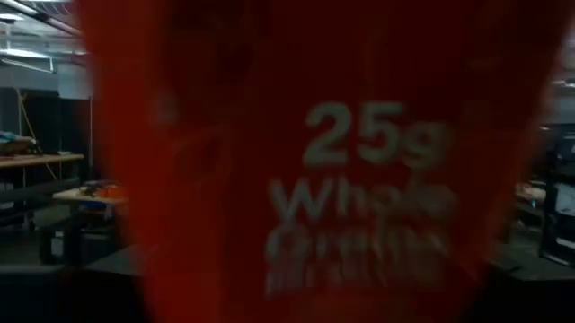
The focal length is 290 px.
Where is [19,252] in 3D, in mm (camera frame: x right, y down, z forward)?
(-2861, 938, 3051)

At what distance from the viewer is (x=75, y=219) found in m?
2.779

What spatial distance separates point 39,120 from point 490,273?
5.534m

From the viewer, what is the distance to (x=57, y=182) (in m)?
3.437

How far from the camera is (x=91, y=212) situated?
289.6 cm

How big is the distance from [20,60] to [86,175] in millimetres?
2089

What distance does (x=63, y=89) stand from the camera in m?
4.447

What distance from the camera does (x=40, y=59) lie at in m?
4.356

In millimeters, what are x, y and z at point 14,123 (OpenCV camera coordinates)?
(-4027, -598, 4222)

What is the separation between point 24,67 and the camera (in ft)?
14.158

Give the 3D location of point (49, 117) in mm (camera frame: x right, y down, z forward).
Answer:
(-3522, -679, 4227)

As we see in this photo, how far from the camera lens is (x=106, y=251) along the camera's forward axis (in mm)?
2566

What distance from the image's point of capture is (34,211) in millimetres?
3343

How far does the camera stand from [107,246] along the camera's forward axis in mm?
2564
